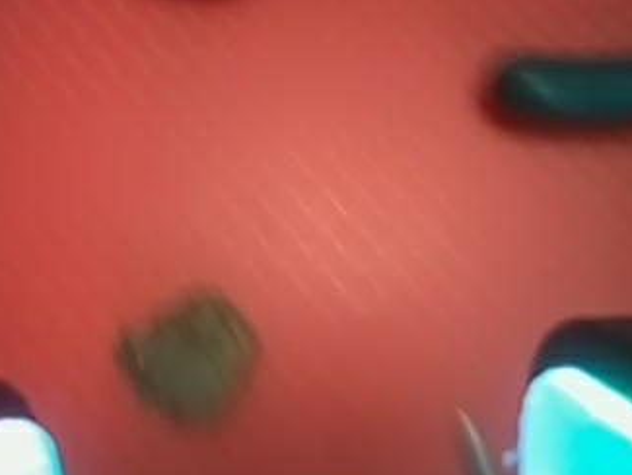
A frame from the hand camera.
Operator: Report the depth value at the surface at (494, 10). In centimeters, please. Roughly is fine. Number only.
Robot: 22
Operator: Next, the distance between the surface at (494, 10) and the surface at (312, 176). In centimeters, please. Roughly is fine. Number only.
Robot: 9
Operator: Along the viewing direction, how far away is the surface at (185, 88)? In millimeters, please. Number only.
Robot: 215
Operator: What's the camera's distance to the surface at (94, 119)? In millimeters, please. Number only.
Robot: 213
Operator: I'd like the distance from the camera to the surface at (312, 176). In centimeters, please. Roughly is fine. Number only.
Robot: 21
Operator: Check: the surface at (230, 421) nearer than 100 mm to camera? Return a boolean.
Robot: false
